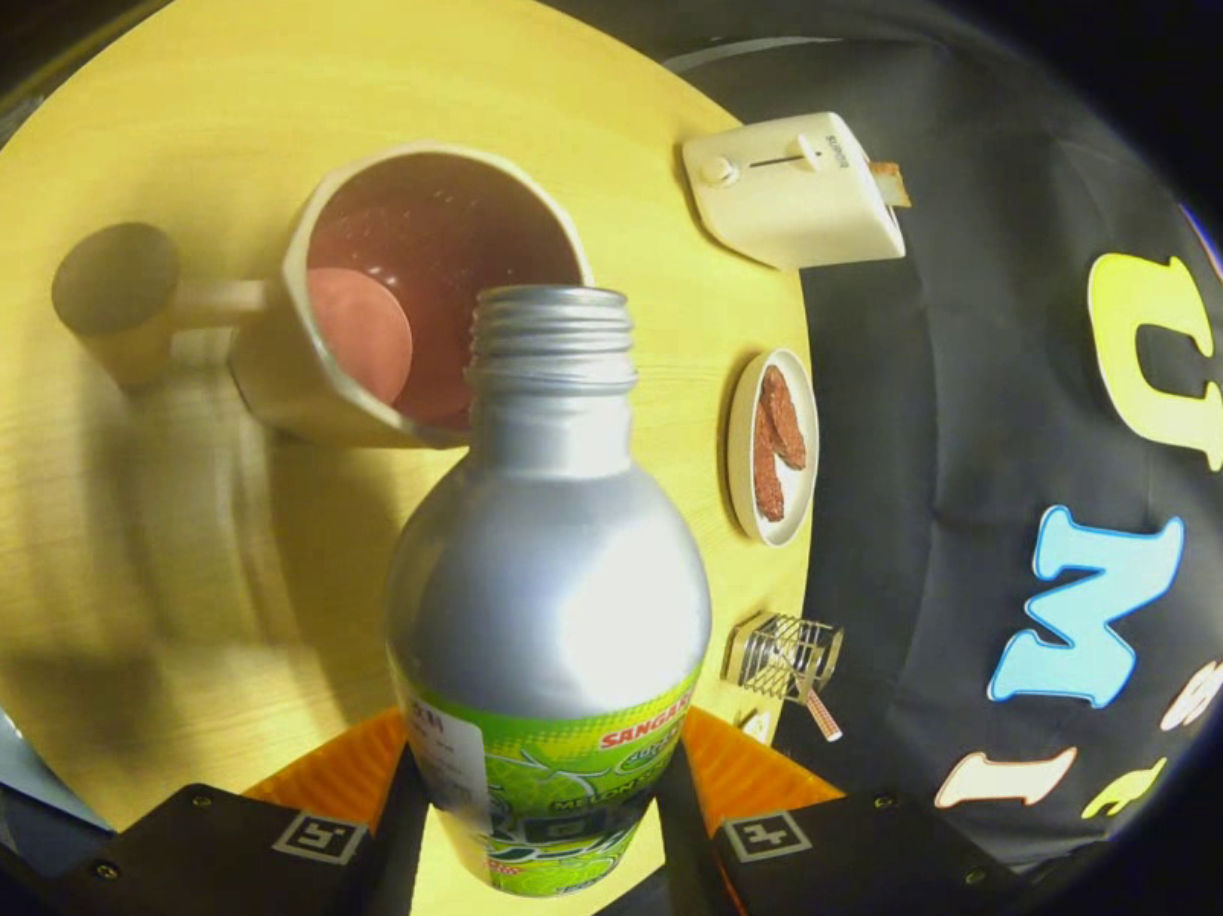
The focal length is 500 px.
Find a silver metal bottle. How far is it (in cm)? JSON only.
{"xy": [549, 579], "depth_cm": 7.4}
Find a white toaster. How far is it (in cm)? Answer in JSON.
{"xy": [796, 188], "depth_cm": 26.8}
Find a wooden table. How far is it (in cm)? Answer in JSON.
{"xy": [134, 579], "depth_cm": 14.6}
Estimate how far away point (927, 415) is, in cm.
49.1
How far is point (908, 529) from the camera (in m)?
0.54
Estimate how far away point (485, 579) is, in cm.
7.5
